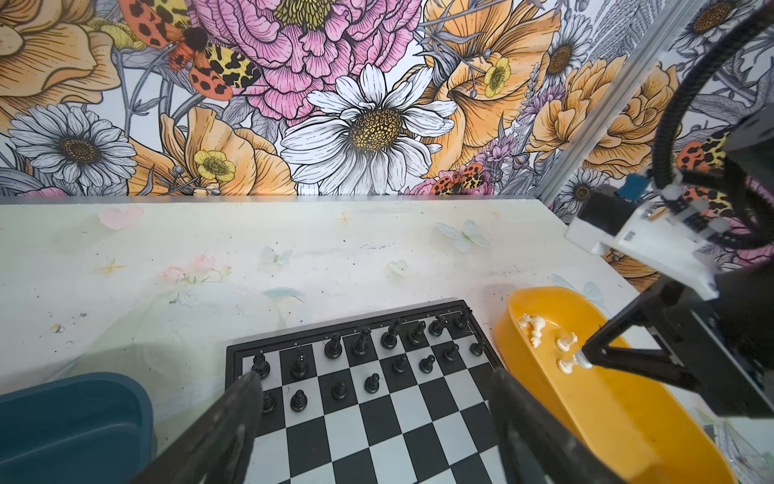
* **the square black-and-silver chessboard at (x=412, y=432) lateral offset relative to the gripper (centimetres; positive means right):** 3.8
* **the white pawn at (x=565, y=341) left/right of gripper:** right
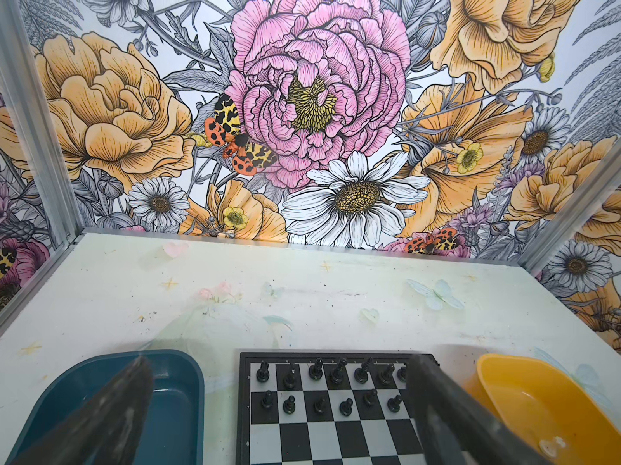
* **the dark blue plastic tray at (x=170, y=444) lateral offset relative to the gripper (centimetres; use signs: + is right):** -12.7
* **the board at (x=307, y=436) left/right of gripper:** right
